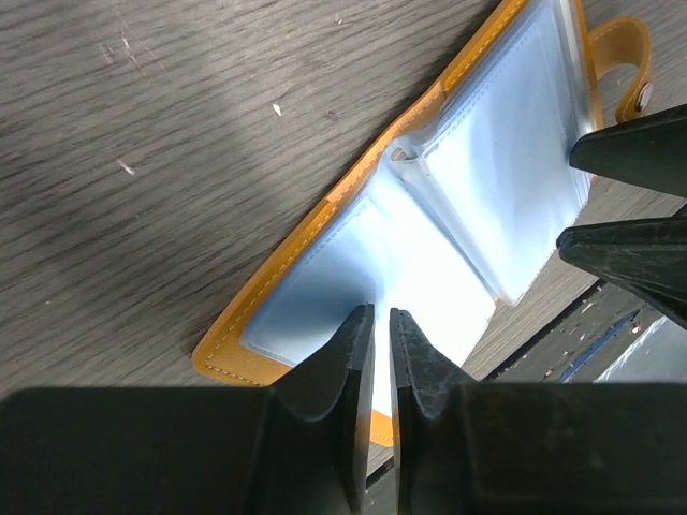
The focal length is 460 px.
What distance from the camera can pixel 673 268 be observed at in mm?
128

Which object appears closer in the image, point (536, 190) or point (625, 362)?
point (536, 190)

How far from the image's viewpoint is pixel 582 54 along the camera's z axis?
14.4cm

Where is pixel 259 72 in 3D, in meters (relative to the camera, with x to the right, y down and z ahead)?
(-0.018, -0.040, 0.103)

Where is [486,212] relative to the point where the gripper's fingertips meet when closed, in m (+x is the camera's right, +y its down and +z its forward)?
(0.037, -0.034, 0.004)

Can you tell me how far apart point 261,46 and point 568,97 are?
106 millimetres

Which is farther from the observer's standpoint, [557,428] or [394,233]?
[394,233]

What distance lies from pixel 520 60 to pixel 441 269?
2.78 inches

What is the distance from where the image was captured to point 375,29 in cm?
11.3

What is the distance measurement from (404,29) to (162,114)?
63 mm

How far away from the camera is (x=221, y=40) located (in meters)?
0.096

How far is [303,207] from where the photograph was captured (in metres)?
0.125

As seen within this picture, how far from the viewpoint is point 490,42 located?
0.407ft

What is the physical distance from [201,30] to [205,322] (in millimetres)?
70

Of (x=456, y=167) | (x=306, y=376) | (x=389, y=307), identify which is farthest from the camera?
(x=389, y=307)

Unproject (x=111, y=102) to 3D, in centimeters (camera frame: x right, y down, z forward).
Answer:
(-4.4, -2.9, 9.1)

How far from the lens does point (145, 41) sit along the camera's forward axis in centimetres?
9.0

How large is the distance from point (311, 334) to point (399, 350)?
4.3cm

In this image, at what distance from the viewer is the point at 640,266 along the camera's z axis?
132 mm

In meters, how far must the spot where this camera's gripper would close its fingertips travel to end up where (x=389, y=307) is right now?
0.008

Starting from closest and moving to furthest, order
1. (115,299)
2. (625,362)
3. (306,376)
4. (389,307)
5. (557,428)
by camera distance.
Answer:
(557,428)
(306,376)
(115,299)
(389,307)
(625,362)

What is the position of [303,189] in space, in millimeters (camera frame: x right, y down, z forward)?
(-10, -18, 123)

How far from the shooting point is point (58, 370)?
0.110 metres

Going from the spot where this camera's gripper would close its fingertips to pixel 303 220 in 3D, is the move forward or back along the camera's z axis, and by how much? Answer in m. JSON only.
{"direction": "back", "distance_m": 0.022}

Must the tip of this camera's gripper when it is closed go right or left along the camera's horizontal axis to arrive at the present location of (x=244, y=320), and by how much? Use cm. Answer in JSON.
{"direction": "left", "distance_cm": 3.7}
